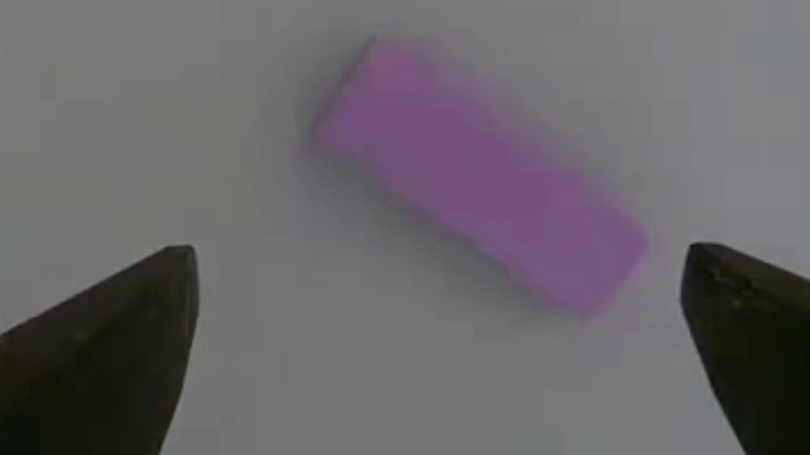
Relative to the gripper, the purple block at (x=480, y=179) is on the right.
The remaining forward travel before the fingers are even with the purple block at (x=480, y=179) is 4.7 centimetres.
